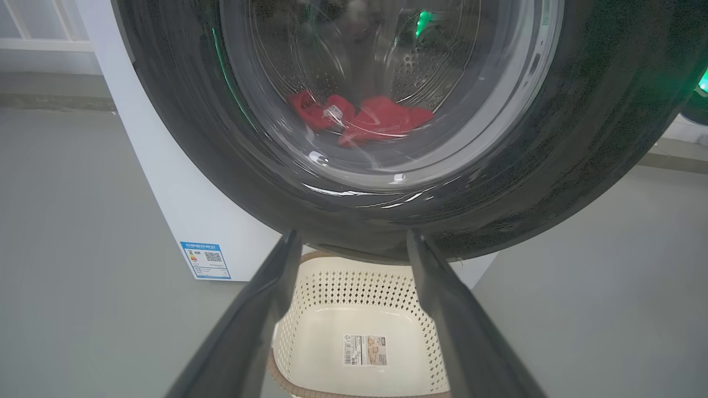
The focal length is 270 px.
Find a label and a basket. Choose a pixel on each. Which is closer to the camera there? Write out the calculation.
Label: pixel (365, 346), depth ≈ 49.7 cm
Basket: pixel (355, 297), depth ≈ 55.4 cm
Comparison: 49.7 < 55.4
Closer to the camera: label
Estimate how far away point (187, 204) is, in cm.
40.1
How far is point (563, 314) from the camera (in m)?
0.641
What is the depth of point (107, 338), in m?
0.414
